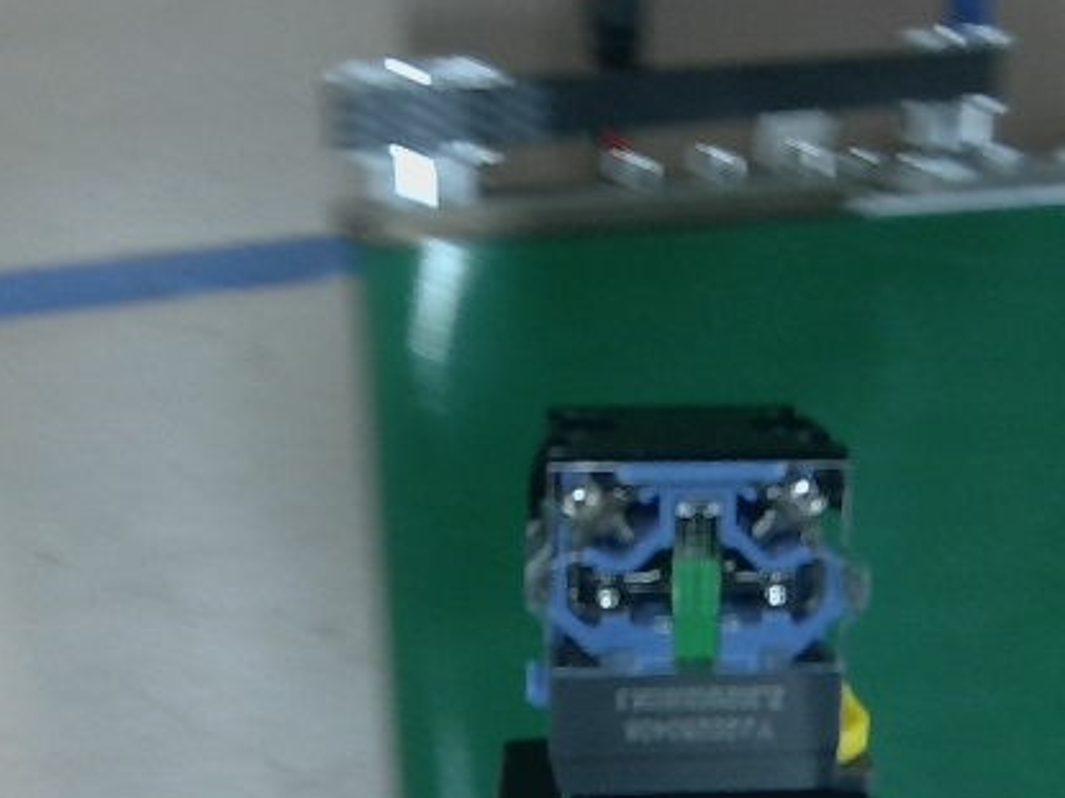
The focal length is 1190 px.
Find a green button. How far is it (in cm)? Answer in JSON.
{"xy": [691, 637], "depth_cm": 13.4}
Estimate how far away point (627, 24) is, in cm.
24.3
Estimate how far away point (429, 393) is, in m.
0.22
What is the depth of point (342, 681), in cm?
27.2
